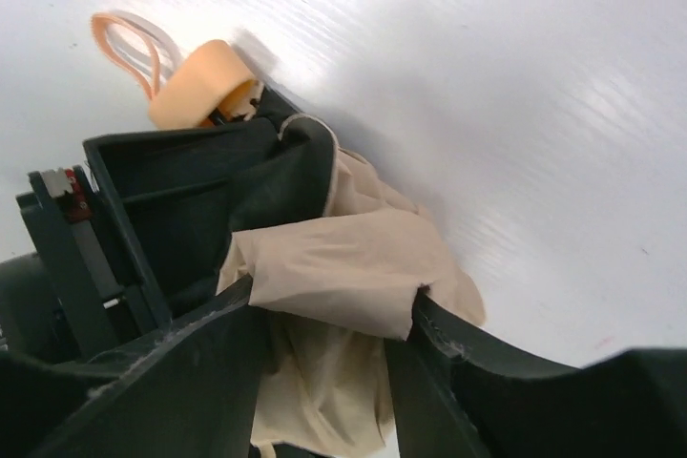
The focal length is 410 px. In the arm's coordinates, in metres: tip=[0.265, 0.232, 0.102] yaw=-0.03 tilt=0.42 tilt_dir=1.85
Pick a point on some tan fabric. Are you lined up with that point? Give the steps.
Tan fabric: at (341, 267)
Going straight down, the gripper lands at: (323, 277)
Error right in the picture ≈ 0.008 m
Error up in the picture ≈ 0.023 m
Picture right, in the arm's axes = (cos(yaw), sin(yaw)) = (cos(-0.03), sin(-0.03)) = (1.000, -0.030)
Picture up, in the arm's axes = (-sin(yaw), cos(yaw)) = (0.030, 1.000)
Move = error right × picture right + error up × picture up = 0.008 × (1.000, -0.030) + 0.023 × (0.030, 1.000) = (0.009, 0.023) m
Goal = tip + move = (0.265, 0.232) + (0.009, 0.023) = (0.274, 0.255) m
Distance to move = √(0.009² + 0.023²) = 0.025 m
Lined up (within 0.02 m)? 0.025 ≥ 0.02, so no
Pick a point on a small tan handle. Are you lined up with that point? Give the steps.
Small tan handle: at (208, 85)
Going straight down, the gripper lands at: (323, 277)
Error right in the picture ≈ -0.061 m
Error up in the picture ≈ 0.057 m
Picture right, in the arm's axes = (cos(yaw), sin(yaw)) = (cos(-0.03), sin(-0.03)) = (1.000, -0.030)
Picture up, in the arm's axes = (-sin(yaw), cos(yaw)) = (0.030, 1.000)
Move = error right × picture right + error up × picture up = -0.061 × (1.000, -0.030) + 0.057 × (0.030, 1.000) = (-0.059, 0.059) m
Goal = tip + move = (0.265, 0.232) + (-0.059, 0.059) = (0.206, 0.291) m
Distance to move = √((-0.059)² + 0.059²) = 0.083 m
Lined up (within 0.02 m)? 0.083 ≥ 0.02, so no
